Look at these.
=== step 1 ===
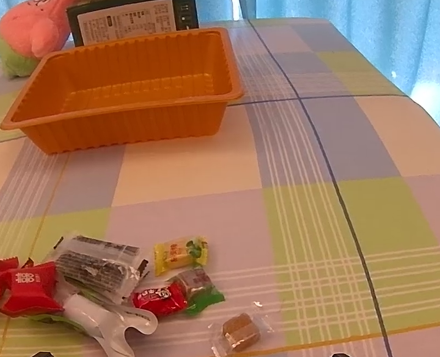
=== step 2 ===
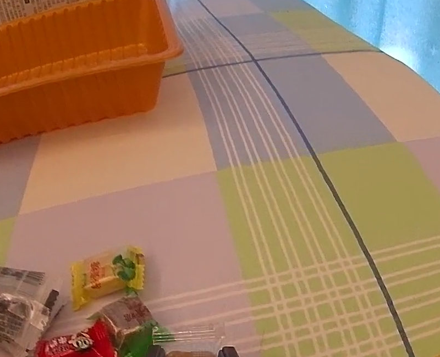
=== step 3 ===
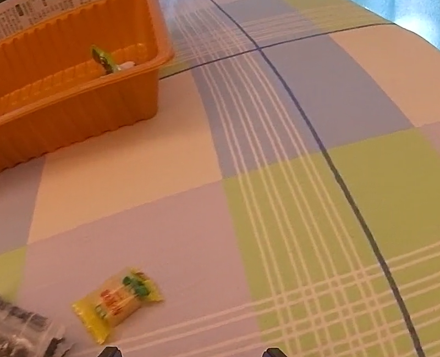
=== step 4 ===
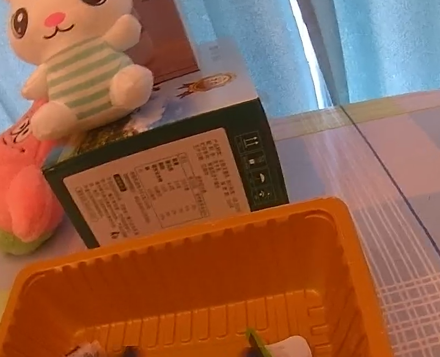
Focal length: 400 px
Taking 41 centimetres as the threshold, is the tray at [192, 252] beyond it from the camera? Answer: no
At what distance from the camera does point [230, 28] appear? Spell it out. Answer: fifty-five centimetres
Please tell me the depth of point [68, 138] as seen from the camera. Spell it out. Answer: thirty-eight centimetres
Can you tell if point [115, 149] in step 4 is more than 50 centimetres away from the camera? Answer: no
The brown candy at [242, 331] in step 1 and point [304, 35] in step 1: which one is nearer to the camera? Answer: the brown candy at [242, 331] in step 1
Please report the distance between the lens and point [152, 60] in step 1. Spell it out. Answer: fifty-eight centimetres
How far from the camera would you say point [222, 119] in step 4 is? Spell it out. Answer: thirty-three centimetres
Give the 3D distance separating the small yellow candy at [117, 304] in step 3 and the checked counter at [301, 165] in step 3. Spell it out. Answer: fifteen centimetres
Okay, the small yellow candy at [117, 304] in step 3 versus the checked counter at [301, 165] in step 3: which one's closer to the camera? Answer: the small yellow candy
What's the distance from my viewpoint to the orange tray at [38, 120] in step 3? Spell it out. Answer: thirty-one centimetres
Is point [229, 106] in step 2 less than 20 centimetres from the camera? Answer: no
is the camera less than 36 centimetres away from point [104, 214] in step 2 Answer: yes
